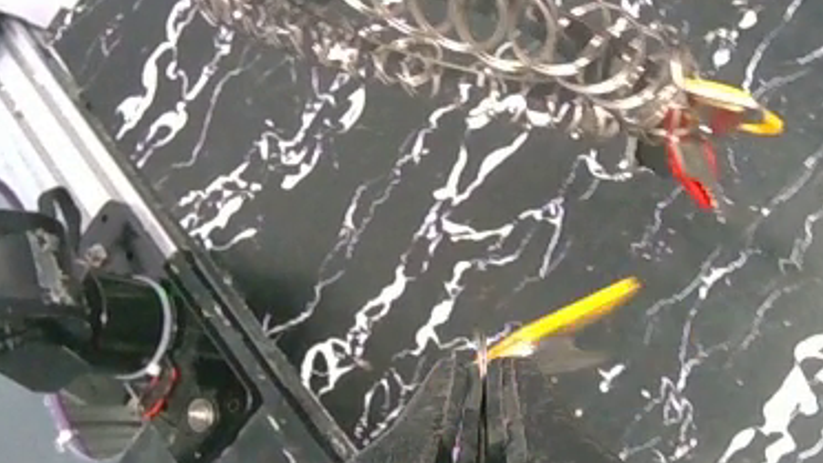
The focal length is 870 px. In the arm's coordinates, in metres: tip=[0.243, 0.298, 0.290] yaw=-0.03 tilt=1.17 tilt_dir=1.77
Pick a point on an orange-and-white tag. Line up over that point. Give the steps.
Orange-and-white tag: at (571, 315)
Going straight down, the gripper lands at: (766, 422)
Error right in the picture ≈ -0.091 m
Error up in the picture ≈ 0.055 m
Picture right, in the arm's axes = (cos(yaw), sin(yaw)) = (cos(-0.03), sin(-0.03)) = (1.000, -0.030)
Picture up, in the arm's axes = (-sin(yaw), cos(yaw)) = (0.030, 1.000)
Move = error right × picture right + error up × picture up = -0.091 × (1.000, -0.030) + 0.055 × (0.030, 1.000) = (-0.089, 0.058) m
Goal = tip + move = (0.243, 0.298) + (-0.089, 0.058) = (0.154, 0.356) m
Distance to move = √((-0.089)² + 0.058²) = 0.106 m
Lined up before moving (within 0.02 m)? 0.106 ≥ 0.02, so no
